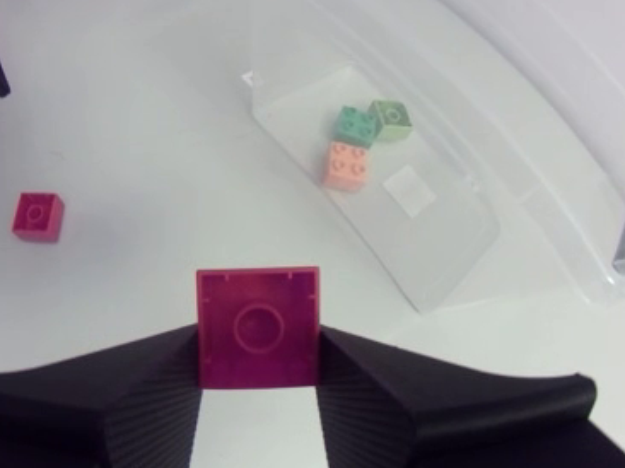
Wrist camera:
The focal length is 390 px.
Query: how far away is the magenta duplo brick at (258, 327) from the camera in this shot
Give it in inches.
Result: Roughly 3.9 inches.
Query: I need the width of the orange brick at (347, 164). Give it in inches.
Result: Roughly 1.3 inches.
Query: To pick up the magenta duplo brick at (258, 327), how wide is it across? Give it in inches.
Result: Roughly 1.2 inches.
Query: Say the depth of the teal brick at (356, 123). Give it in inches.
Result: Roughly 12.3 inches.
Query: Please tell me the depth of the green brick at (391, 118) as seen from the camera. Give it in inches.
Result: Roughly 12.6 inches.
